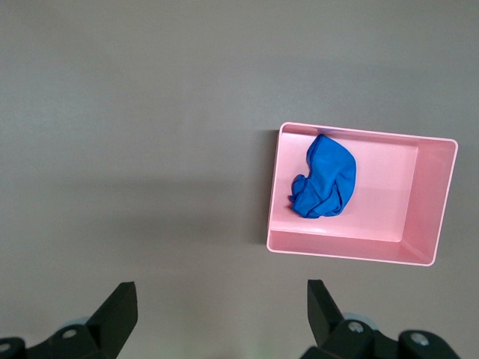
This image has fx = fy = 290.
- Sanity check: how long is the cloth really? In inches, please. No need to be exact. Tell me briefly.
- The overall length of the cloth works out to 7 inches.
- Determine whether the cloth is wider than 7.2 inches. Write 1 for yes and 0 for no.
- 0
